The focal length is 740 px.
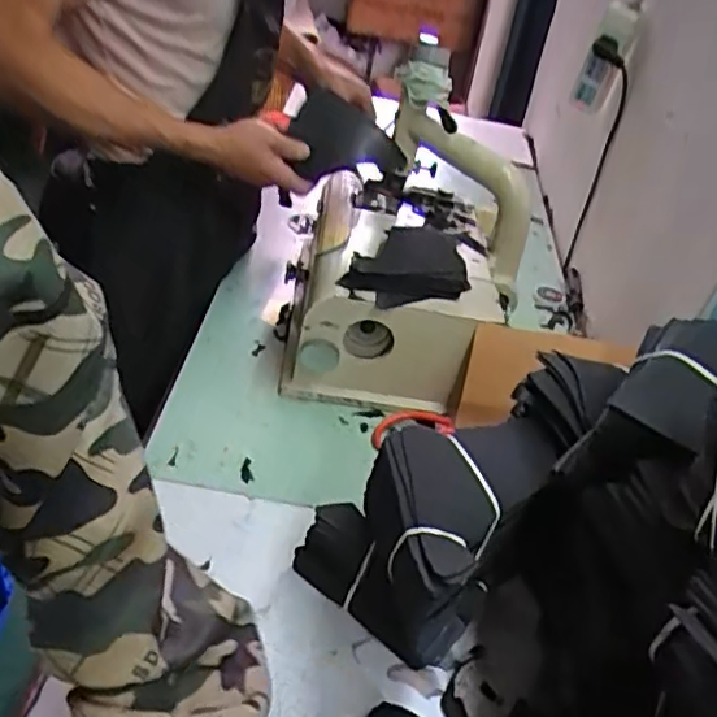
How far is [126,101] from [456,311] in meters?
0.408

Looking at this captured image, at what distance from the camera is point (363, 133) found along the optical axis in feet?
2.948

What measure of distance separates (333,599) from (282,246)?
0.593 metres

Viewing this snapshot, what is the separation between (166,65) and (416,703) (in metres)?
0.666

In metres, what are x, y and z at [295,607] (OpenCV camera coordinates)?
(-0.056, 0.221, 0.658)

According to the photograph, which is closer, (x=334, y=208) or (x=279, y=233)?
(x=334, y=208)

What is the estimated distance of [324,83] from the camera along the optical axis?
0.971m

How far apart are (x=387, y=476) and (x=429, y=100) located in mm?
479

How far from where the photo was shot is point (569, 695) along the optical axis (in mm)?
516

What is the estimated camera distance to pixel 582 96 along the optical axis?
1083mm

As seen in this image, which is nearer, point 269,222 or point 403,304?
point 403,304

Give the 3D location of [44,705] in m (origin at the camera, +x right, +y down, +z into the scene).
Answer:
(-0.230, 0.255, 0.545)

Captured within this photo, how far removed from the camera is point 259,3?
0.810 metres

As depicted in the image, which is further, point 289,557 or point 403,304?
point 403,304

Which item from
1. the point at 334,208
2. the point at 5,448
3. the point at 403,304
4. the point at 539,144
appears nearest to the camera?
the point at 5,448

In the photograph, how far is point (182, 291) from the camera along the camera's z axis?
942 millimetres

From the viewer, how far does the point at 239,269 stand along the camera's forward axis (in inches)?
40.11

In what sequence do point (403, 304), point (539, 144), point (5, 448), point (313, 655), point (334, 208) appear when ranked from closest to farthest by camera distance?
1. point (5, 448)
2. point (313, 655)
3. point (403, 304)
4. point (334, 208)
5. point (539, 144)

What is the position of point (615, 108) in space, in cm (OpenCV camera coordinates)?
(37.4, -36.5, 108.2)

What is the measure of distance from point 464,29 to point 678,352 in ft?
5.983

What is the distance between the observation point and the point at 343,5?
2.382 metres

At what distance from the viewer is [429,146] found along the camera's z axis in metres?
0.908

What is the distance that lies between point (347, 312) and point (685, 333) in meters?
0.353
